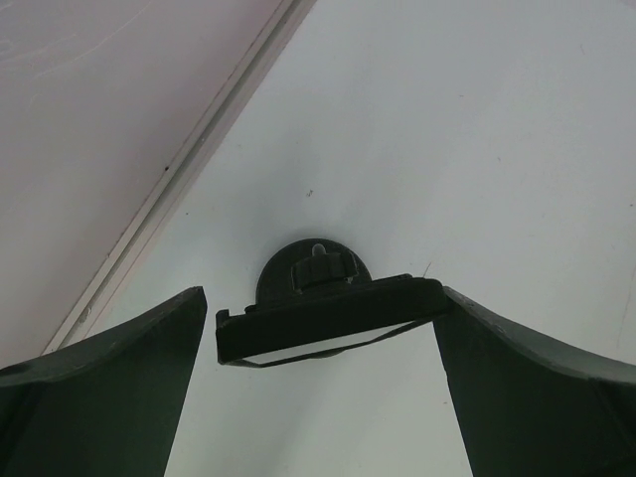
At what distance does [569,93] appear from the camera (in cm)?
41.3

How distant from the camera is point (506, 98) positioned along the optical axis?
0.408 metres

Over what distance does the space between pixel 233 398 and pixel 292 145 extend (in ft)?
0.827

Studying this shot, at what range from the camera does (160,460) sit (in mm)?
110

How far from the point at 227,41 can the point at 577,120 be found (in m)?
0.388

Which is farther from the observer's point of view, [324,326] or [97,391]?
[324,326]

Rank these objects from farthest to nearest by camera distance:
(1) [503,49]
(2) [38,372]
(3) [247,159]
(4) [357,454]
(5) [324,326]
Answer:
(1) [503,49] > (3) [247,159] > (4) [357,454] > (5) [324,326] > (2) [38,372]

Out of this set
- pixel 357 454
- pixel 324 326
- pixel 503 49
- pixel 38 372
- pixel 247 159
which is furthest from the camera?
pixel 503 49

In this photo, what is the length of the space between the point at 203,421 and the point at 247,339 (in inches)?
11.24

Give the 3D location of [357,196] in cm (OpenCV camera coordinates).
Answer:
(3.4, -5.0, 38.5)

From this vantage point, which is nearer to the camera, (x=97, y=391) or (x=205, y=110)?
(x=97, y=391)

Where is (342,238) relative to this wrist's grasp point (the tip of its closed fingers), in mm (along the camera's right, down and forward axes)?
(21, -26, 229)

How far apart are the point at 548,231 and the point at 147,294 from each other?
40.3cm

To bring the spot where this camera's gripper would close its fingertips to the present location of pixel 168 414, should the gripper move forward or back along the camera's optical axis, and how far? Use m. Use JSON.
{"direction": "back", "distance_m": 0.033}

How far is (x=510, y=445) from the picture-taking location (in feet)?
0.274

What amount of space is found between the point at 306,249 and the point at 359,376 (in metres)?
0.128

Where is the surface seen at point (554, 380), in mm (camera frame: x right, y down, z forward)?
(40, 23, 66)

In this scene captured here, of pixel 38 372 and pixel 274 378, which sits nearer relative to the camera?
pixel 38 372

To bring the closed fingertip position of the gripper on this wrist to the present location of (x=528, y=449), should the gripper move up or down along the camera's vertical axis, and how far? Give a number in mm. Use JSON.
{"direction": "down", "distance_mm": 23}

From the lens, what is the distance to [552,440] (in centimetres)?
6.7

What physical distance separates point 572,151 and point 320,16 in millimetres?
308

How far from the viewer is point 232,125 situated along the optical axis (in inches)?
15.43

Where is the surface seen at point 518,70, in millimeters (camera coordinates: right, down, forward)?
(214, -194, 414)

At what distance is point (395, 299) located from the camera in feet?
0.390

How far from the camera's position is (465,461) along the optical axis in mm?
356

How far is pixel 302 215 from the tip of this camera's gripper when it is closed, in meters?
0.237

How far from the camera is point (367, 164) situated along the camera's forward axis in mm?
391
